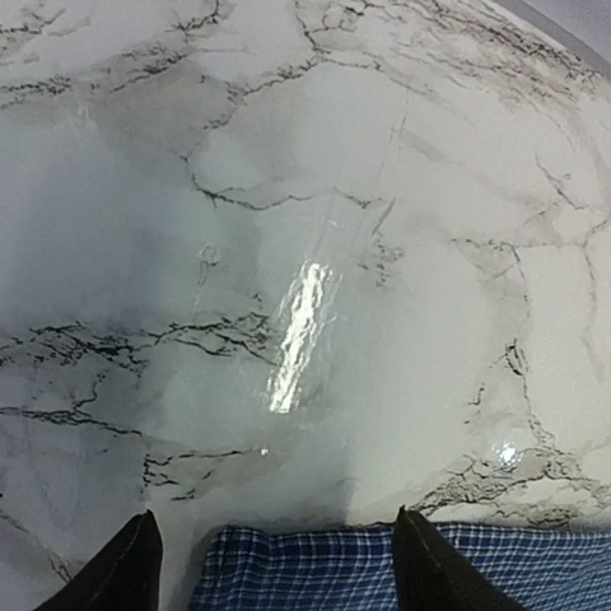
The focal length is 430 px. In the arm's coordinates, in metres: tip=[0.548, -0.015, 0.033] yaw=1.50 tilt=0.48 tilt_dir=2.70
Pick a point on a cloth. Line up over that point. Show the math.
Cloth: at (339, 569)
Going straight down, the gripper lands at: (262, 500)
Offset right in the picture ≈ 0.022 m
Offset up in the picture ≈ -0.025 m
Picture right, in the arm's axes = (cos(yaw), sin(yaw)) = (cos(1.50), sin(1.50)) = (0.071, 0.997)
Picture up, in the arm's axes = (-sin(yaw), cos(yaw)) = (-0.997, 0.071)
Move = offset right × picture right + offset up × picture up = 0.022 × (0.071, 0.997) + (-0.025) × (-0.997, 0.071) = (0.026, 0.020) m
Target = tip + move = (0.548, -0.015) + (0.026, 0.020) = (0.574, 0.005) m
Length of the move = √(0.026² + 0.020²) = 0.033 m
Lined up to begin with (within 0.02 m)? 0.033 ≥ 0.02, so no
